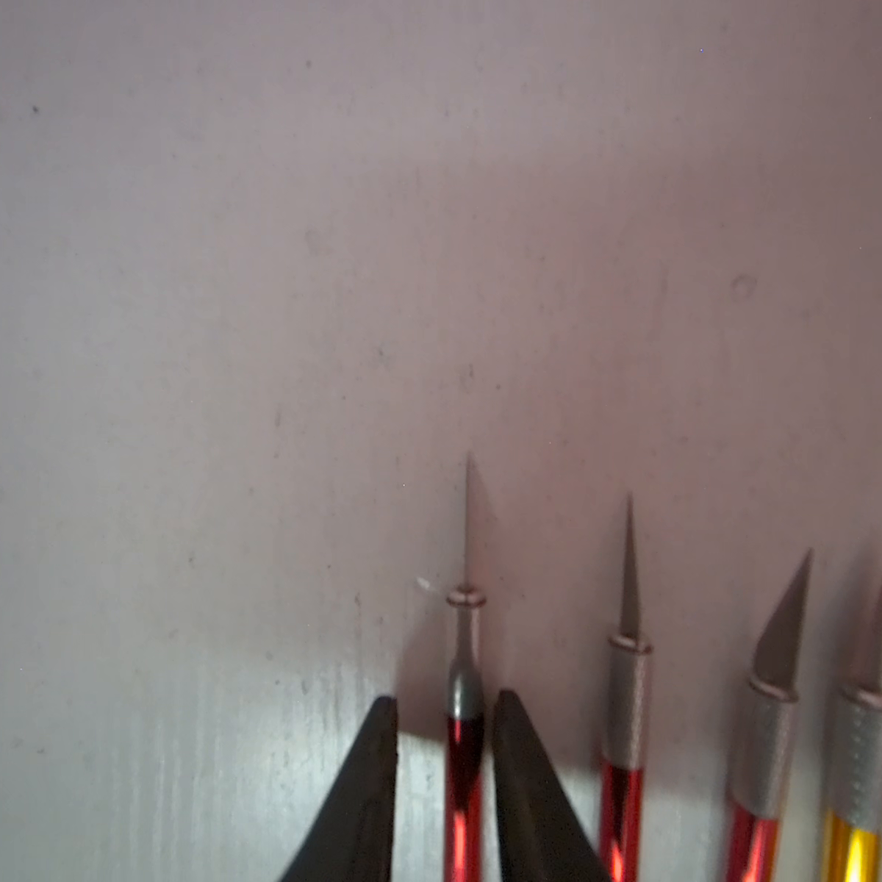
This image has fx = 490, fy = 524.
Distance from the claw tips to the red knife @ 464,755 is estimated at 0.3 inches.
